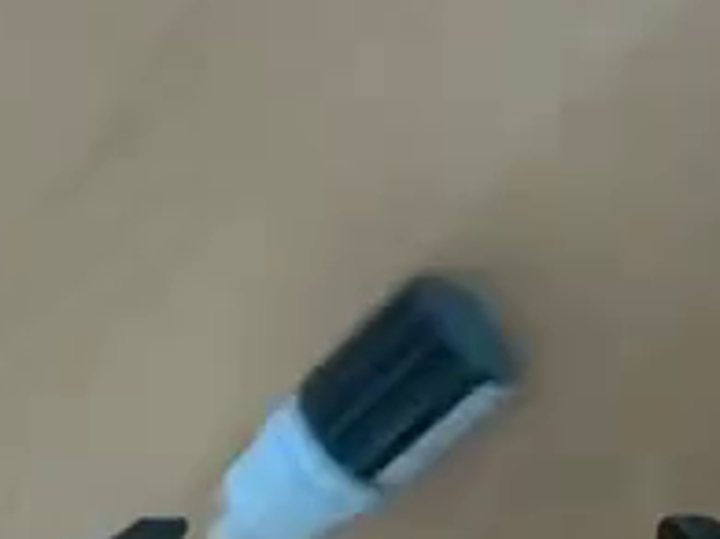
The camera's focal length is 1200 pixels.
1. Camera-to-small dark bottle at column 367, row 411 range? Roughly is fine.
It's roughly 156 millimeters from the lens.
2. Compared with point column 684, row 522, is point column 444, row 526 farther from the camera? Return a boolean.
True
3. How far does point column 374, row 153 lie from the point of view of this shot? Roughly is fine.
The depth is 160 millimeters.
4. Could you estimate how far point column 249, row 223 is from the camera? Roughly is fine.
The depth is 165 millimeters.
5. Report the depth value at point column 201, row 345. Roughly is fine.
168 millimeters.
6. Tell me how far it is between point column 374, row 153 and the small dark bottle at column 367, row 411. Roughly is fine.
Best guess: 34 millimeters.
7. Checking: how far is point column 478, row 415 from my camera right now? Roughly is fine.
It's roughly 155 millimeters from the lens.
